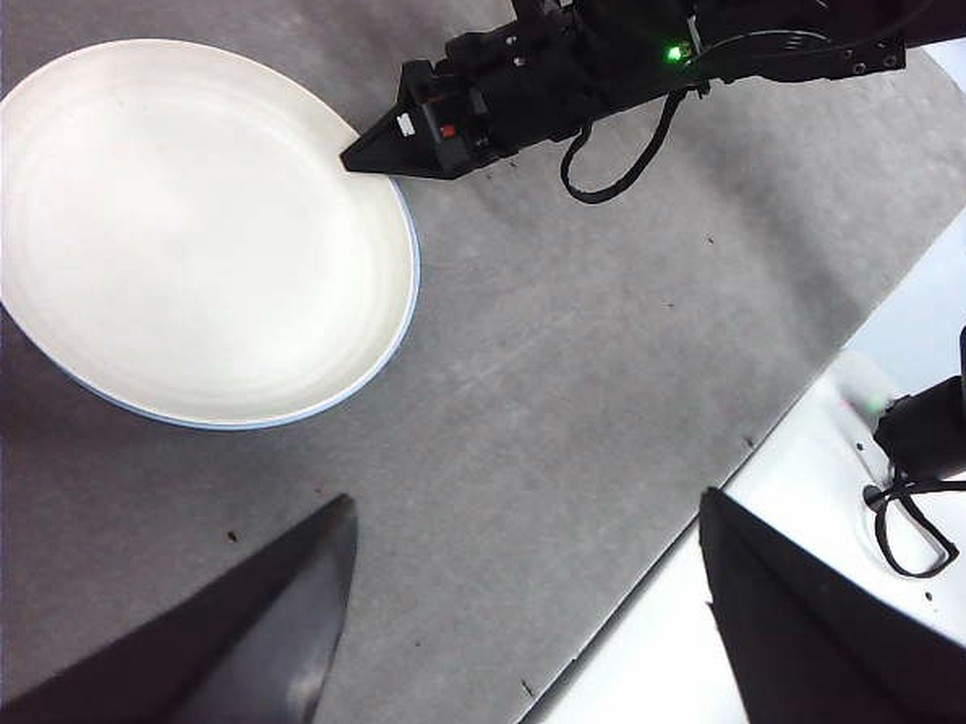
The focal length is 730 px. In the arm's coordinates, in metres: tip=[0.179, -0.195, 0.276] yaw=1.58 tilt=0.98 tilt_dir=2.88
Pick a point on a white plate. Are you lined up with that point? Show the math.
White plate: pixel (221, 279)
Going straight down, the gripper lands at: (323, 701)
Offset right in the picture ≈ -0.080 m
Offset up in the picture ≈ 0.171 m
Picture right, in the arm's axes = (cos(yaw), sin(yaw)) = (cos(1.58), sin(1.58)) = (-0.009, 1.000)
Picture up, in the arm's axes = (-sin(yaw), cos(yaw)) = (-1.000, -0.009)
Move = offset right × picture right + offset up × picture up = -0.080 × (-0.009, 1.000) + 0.171 × (-1.000, -0.009) = (-0.170, -0.082) m
Target = tip + move = (0.179, -0.195) + (-0.170, -0.082) = (0.009, -0.277) m
Distance to move = √((-0.170)² + (-0.082)²) = 0.189 m
Lined up (within 0.02 m)? 0.189 ≥ 0.02, so no
